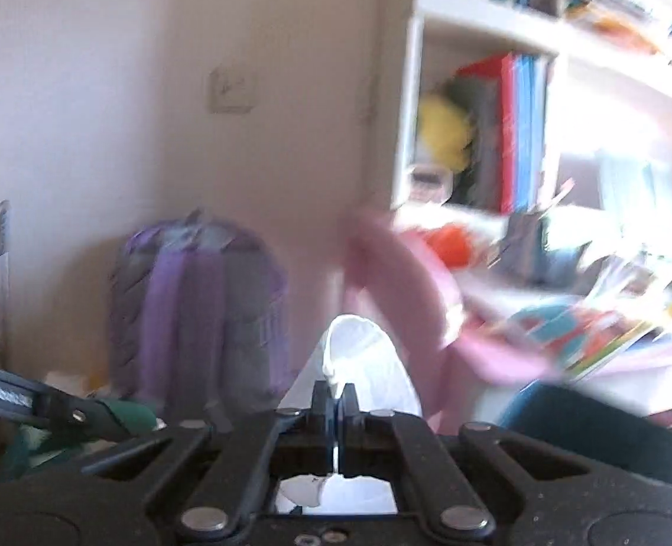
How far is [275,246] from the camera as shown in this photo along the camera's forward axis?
2.945ft

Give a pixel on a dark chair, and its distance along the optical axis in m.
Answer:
(612, 431), 0.334 m

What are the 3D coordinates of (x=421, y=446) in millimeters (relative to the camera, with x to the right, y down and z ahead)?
(16, 33, 79)

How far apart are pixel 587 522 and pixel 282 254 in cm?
87.2

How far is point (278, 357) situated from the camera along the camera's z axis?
0.795 metres

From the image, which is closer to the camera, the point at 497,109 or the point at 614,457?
the point at 614,457

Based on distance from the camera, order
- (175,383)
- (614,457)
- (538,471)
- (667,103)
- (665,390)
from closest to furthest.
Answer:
(538,471) → (614,457) → (665,390) → (175,383) → (667,103)

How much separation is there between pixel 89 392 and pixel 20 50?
78.1cm

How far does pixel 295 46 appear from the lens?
2.602ft

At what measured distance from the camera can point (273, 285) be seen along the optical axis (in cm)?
81.4

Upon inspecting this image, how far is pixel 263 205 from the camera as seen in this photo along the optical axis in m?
0.872

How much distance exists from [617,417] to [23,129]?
1.112 metres

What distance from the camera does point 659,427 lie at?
1.004 ft

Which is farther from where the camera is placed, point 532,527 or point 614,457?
point 614,457

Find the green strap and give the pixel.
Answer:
(133, 415)

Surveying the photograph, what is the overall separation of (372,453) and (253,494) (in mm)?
36

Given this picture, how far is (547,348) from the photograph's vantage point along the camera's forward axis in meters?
0.416

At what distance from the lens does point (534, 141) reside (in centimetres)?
68.3

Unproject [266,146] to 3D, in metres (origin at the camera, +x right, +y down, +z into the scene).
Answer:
(-0.138, -0.250, 0.841)
